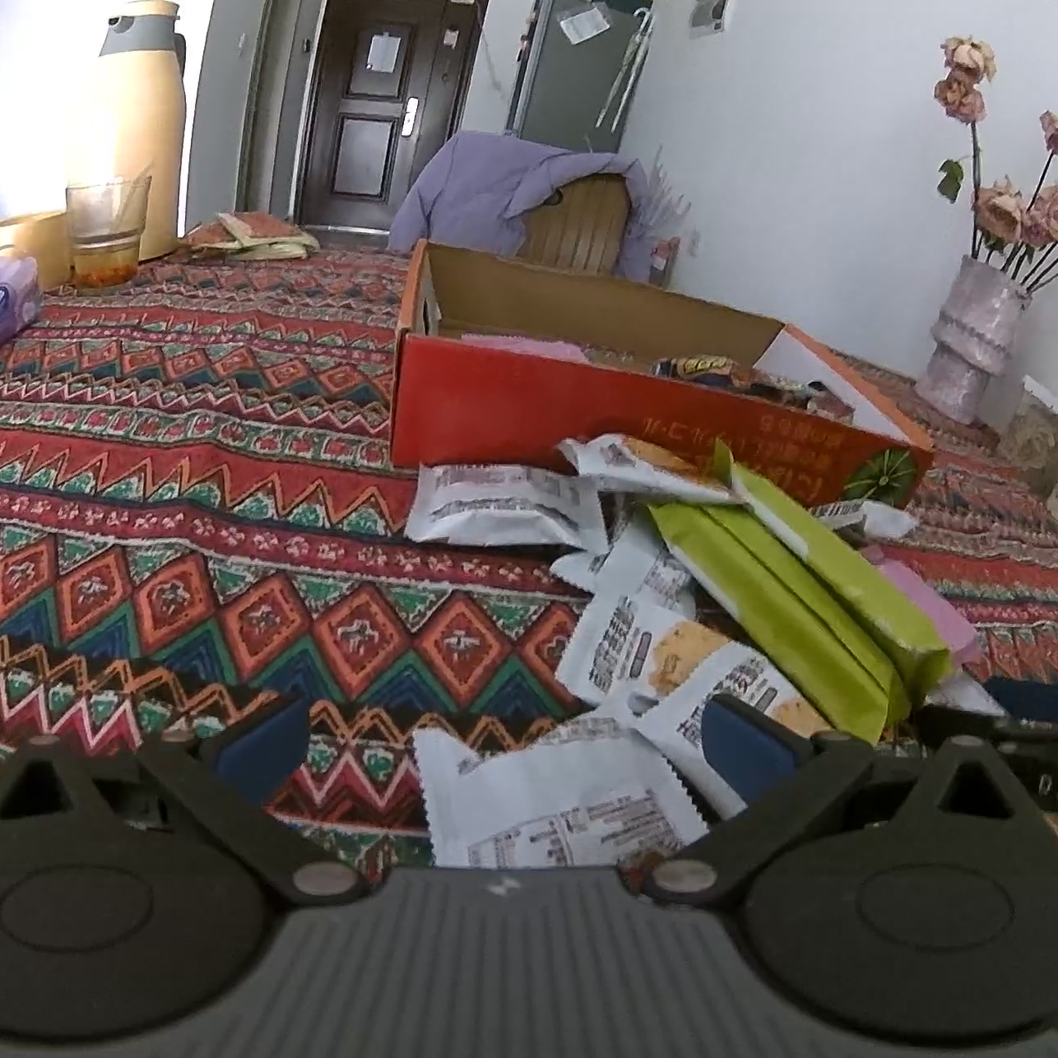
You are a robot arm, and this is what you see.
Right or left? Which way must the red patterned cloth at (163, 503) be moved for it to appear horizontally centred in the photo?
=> right
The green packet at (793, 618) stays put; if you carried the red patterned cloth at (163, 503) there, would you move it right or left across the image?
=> right
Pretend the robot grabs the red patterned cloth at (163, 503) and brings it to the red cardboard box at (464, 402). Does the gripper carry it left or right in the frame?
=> right
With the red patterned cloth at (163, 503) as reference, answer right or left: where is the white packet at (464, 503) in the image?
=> right
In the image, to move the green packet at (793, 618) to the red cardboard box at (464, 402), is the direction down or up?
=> up
